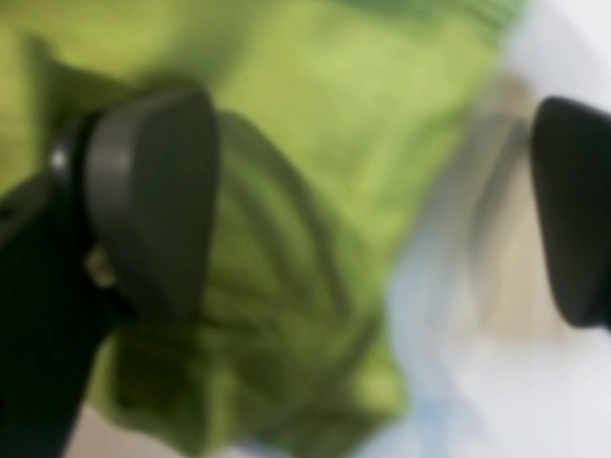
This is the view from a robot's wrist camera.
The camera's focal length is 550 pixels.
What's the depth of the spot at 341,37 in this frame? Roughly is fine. 98 mm.
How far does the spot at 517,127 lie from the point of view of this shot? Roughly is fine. 119 mm.
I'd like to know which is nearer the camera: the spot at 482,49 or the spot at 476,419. The spot at 482,49.
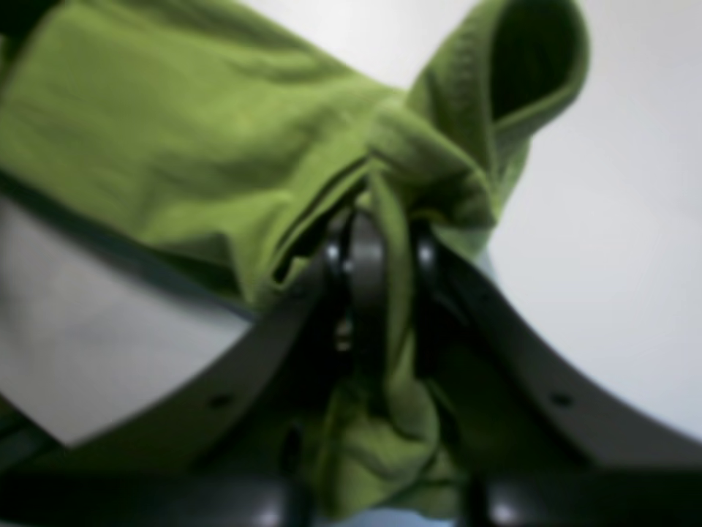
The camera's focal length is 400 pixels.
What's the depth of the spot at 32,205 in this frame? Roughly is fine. 230 mm.
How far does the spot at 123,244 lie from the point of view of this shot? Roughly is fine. 230 mm.
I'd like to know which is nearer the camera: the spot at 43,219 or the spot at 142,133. The spot at 142,133.
